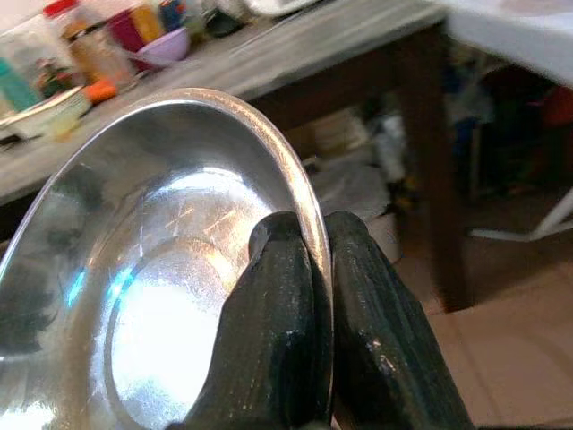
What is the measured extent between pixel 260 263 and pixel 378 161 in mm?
990

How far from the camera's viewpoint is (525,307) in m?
0.83

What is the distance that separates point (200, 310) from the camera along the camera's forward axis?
0.14 m

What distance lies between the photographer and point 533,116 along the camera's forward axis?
861 millimetres

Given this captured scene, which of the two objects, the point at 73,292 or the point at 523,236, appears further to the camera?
the point at 523,236

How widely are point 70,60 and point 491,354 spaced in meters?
1.34

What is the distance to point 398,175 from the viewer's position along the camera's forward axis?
3.240 ft

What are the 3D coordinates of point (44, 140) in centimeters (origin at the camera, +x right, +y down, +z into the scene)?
(-58.4, -16.6, 86.9)

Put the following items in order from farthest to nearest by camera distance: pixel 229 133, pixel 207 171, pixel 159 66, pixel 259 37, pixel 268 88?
pixel 159 66 → pixel 259 37 → pixel 268 88 → pixel 207 171 → pixel 229 133

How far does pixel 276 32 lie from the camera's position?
75.5 centimetres

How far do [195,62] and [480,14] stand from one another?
2.136 feet

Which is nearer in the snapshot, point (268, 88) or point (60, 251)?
point (60, 251)

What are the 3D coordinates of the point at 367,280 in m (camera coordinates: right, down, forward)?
(0.015, 0.013, 0.067)

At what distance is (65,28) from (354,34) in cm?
86.9

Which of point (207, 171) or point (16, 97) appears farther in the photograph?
point (16, 97)

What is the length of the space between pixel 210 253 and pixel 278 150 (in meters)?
0.07

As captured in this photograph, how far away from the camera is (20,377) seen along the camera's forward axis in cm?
15.1

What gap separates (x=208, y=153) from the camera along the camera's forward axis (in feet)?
0.47

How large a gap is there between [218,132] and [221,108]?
0.053ft

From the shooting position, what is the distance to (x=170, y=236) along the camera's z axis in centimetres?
16.0

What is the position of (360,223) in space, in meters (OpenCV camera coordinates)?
(0.018, 0.003, 0.087)

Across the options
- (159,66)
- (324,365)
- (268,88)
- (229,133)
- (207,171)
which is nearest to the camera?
(324,365)

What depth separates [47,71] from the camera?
1012mm
